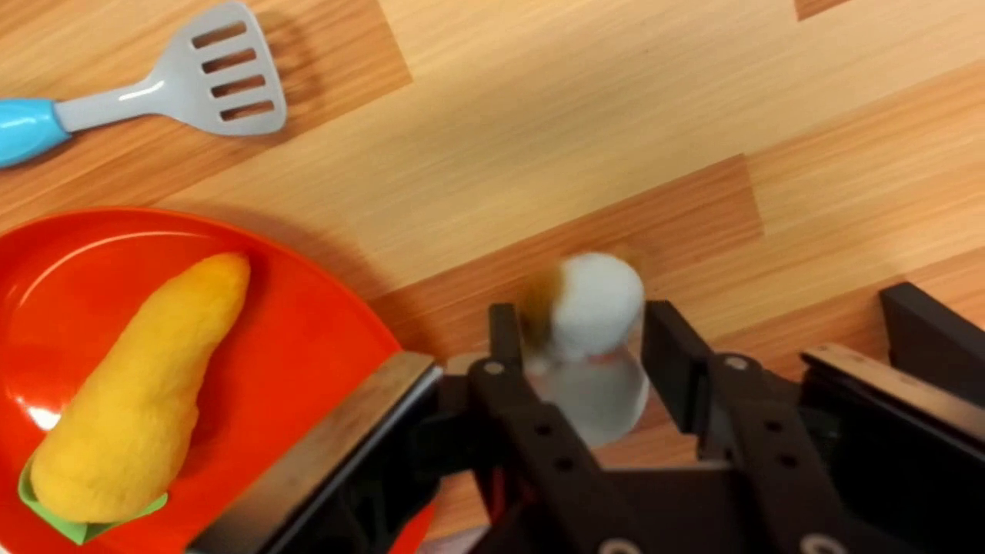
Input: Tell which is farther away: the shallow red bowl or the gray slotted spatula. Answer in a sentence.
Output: Of the pair the shallow red bowl and the gray slotted spatula, the one farther out is the shallow red bowl.
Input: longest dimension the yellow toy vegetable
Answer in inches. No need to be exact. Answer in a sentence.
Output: The actual length of the yellow toy vegetable is close to 4 inches.
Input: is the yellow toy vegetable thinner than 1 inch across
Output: No
